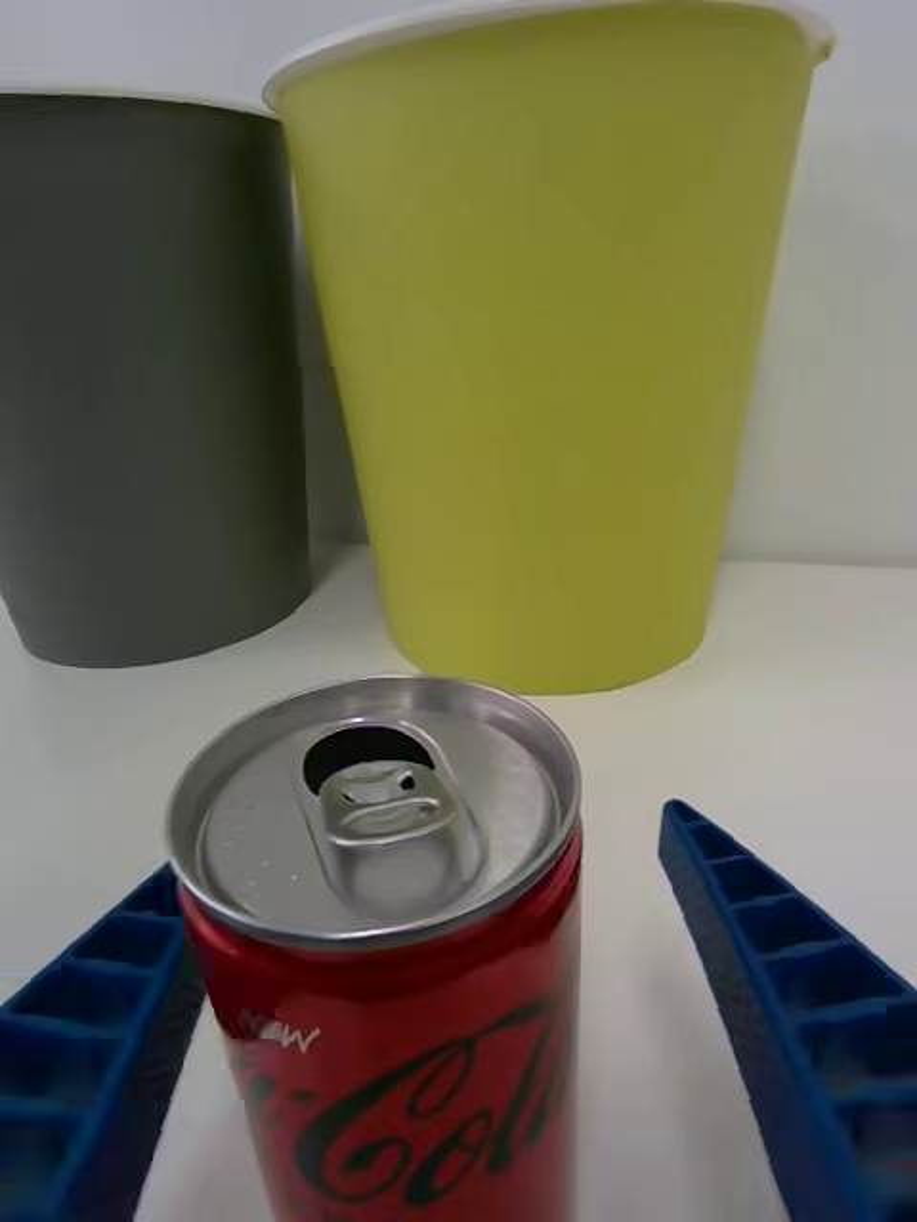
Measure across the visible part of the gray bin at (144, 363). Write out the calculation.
True span ≈ 22.7 cm
Opposite edges: (153, 102), (153, 659)
Apparent span = 659 − 102 = 557 px
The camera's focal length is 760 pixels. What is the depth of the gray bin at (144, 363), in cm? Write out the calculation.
Distance from the camera = focal length × true span ÷ apparent span = 760 × 22.7 ÷ 557 = 31.0 cm
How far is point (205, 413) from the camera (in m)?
0.323
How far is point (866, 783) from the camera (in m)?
0.248
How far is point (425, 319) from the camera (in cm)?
24.9
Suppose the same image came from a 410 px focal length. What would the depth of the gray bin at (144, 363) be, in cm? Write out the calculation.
Distance from the camera = focal length × true span ÷ apparent span = 410 × 22.7 ÷ 557 = 16.7 cm
